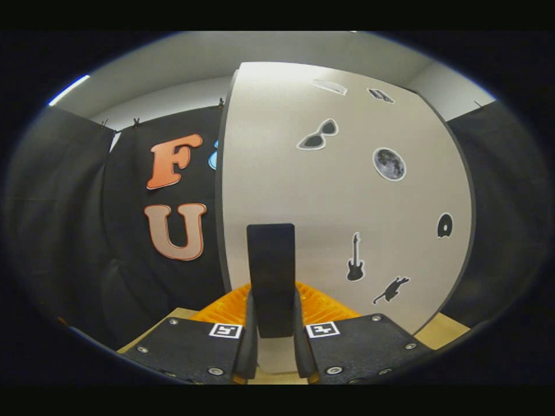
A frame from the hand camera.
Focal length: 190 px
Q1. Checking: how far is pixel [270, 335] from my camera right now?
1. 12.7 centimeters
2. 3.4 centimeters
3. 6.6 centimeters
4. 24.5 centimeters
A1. 1. 12.7 centimeters

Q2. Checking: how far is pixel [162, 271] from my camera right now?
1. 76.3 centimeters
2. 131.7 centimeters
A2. 1. 76.3 centimeters

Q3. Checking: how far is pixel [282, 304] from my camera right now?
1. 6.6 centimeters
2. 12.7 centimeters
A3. 2. 12.7 centimeters

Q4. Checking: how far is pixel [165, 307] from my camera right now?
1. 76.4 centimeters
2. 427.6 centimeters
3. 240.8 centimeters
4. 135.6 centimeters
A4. 1. 76.4 centimeters

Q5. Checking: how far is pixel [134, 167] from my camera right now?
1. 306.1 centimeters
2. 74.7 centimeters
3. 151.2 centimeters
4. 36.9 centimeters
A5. 2. 74.7 centimeters

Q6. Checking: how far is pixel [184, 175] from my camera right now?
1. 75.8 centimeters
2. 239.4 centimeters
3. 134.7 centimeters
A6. 1. 75.8 centimeters

